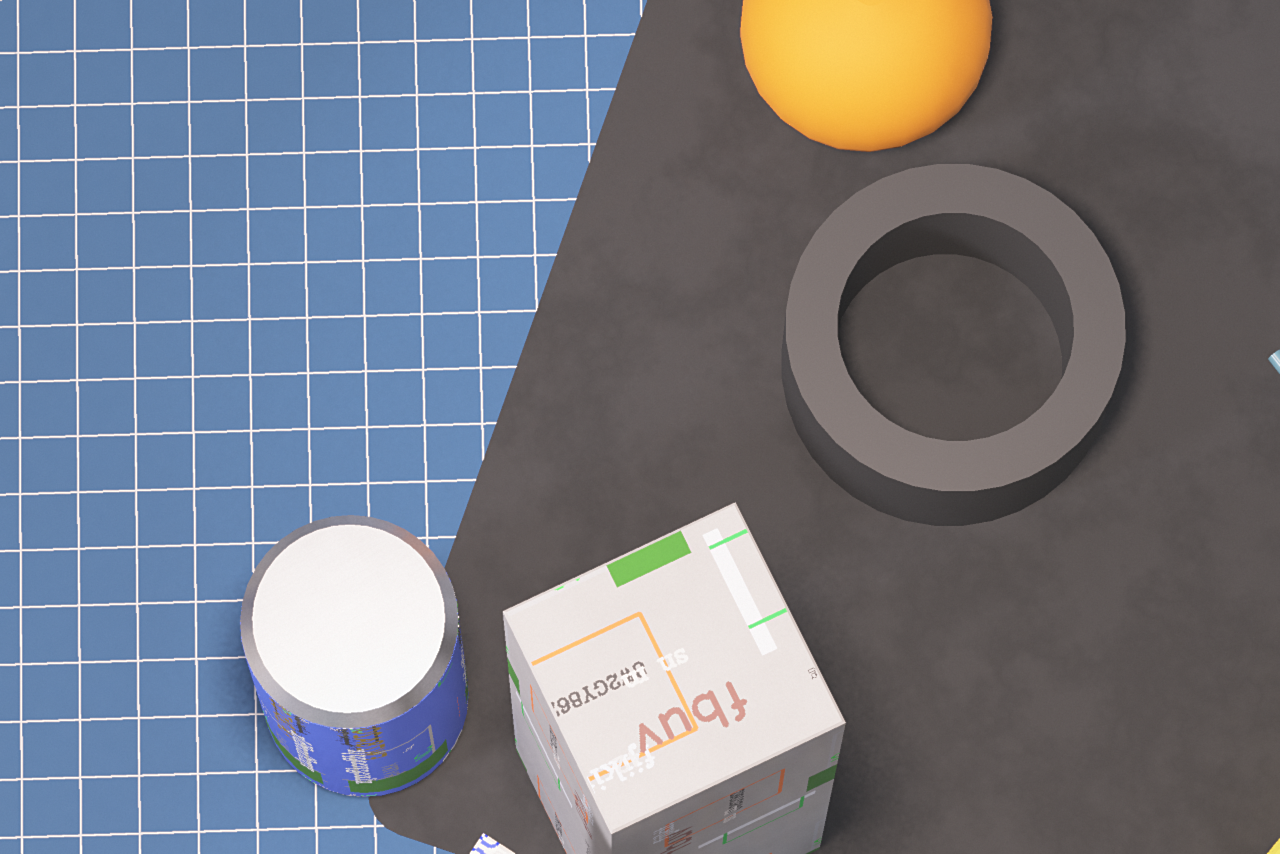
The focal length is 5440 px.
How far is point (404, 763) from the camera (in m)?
1.71
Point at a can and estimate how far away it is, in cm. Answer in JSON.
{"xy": [356, 654], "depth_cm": 163.8}
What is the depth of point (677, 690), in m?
1.55
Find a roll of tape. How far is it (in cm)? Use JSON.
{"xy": [1001, 238], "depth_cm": 176.6}
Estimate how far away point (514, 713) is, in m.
1.69
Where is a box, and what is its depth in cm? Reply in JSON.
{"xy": [674, 702], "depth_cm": 154.6}
